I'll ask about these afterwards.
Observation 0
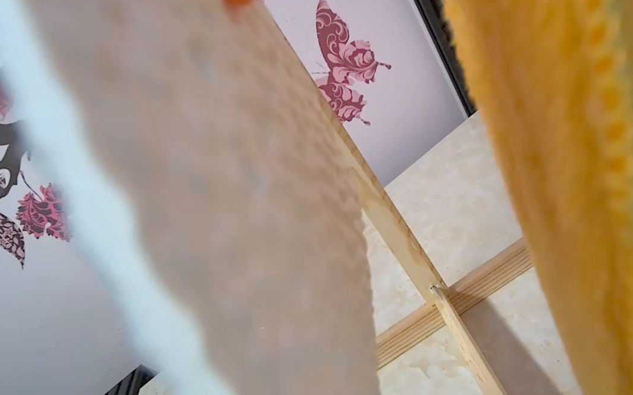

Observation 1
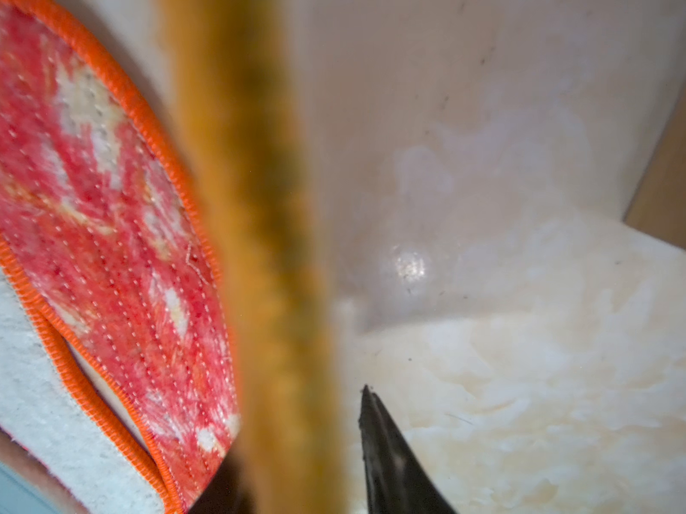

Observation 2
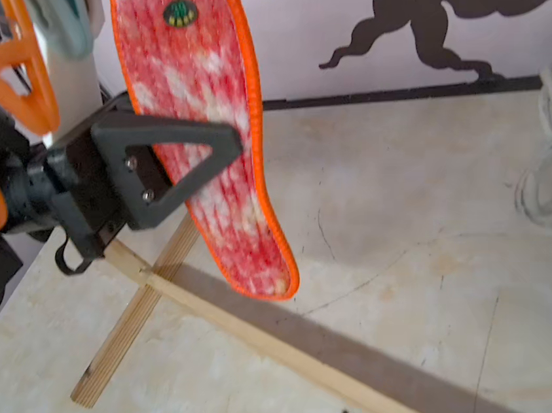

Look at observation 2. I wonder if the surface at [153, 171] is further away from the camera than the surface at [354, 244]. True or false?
False.
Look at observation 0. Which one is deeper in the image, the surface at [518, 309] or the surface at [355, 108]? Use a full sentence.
Measured from the camera, the farther of the surface at [355, 108] and the surface at [518, 309] is the surface at [355, 108].
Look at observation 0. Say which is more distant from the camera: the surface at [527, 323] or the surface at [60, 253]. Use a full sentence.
Of the pair the surface at [527, 323] and the surface at [60, 253], the one farther out is the surface at [60, 253].
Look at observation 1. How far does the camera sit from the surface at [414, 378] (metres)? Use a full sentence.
Measured from the camera, the surface at [414, 378] is 0.126 m away.
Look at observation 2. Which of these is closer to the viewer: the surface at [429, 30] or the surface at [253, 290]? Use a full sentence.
Between the surface at [429, 30] and the surface at [253, 290], the one more in the foreground is the surface at [253, 290].
